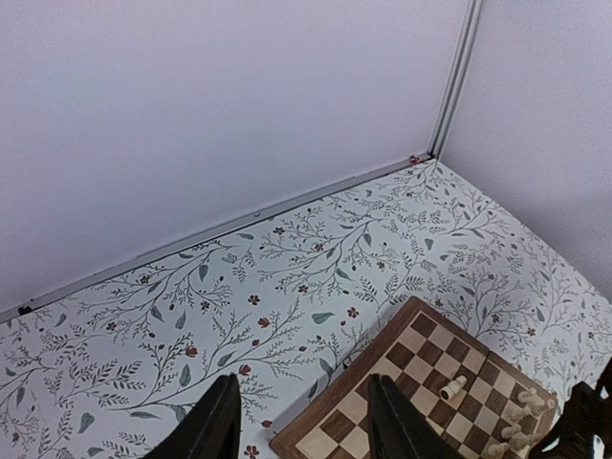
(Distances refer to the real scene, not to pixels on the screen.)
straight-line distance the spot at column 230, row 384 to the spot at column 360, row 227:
51 cm
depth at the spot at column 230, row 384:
9 cm
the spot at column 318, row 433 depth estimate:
30 cm
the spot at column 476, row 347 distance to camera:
39 cm
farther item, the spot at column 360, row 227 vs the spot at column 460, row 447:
the spot at column 360, row 227
